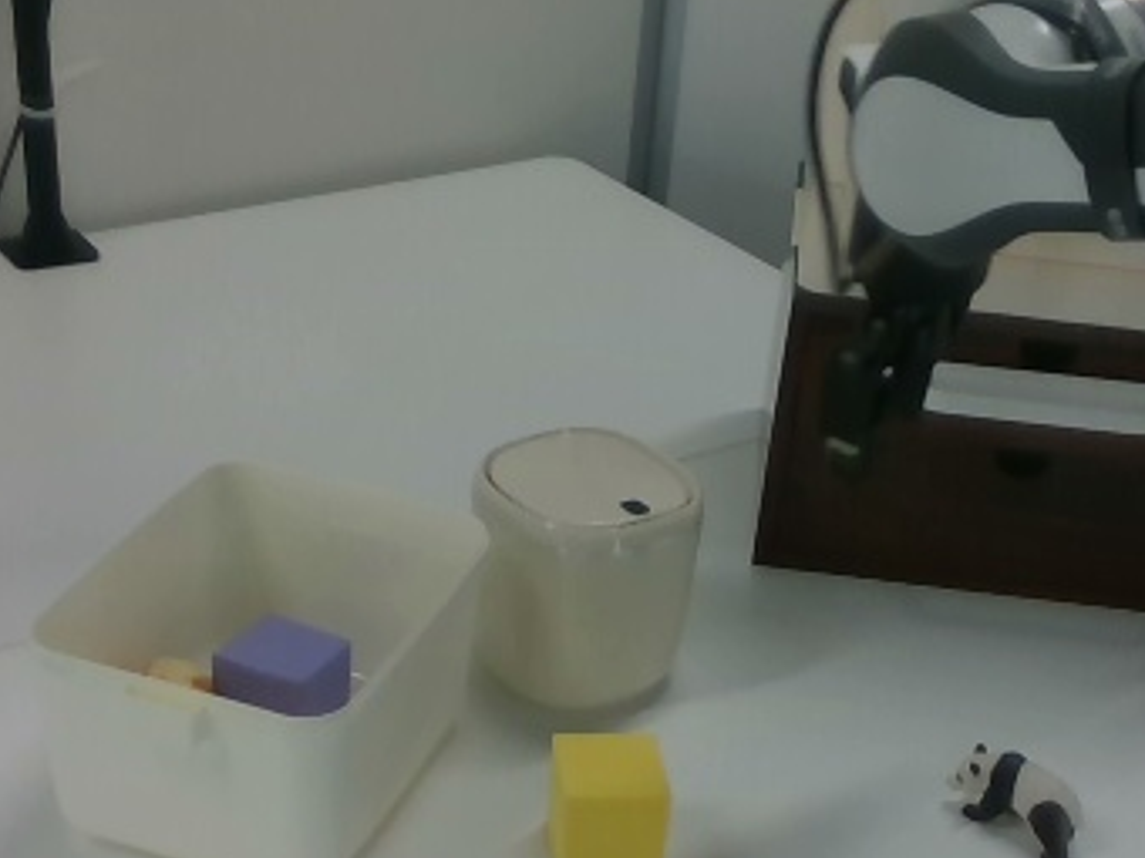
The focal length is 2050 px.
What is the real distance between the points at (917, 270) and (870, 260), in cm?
2.6
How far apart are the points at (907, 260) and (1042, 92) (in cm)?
23.5
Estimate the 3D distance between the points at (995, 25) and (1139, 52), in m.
0.063
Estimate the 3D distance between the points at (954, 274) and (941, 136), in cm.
20.7
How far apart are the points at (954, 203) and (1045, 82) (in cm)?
6.3
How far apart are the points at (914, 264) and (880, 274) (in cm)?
2.1
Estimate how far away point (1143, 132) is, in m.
0.753
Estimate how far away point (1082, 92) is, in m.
0.769
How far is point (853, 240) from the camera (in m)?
1.039
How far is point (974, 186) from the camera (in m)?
0.818
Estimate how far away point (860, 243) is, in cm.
103.2
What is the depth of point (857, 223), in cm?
103.1
